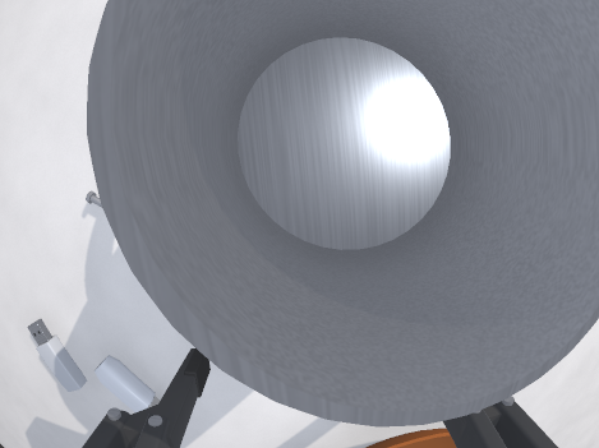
For the TCP to aim directly at the mug @ (x=371, y=165), the required in-plane correction is 2.0 centimeters to the right and 7.9 centimeters up.
The distance separating the plug @ (x=125, y=384) from the fingertips is 8.9 centimeters.
Lining my fingers up with the plug @ (x=56, y=358) takes a sideways move of 13.3 centimeters to the left.
The arm's lateral step to align the jaws with the point at (x=286, y=412) is 1.1 centimeters to the left.
The bolt @ (x=93, y=198) sits 10.2 centimeters from the camera.
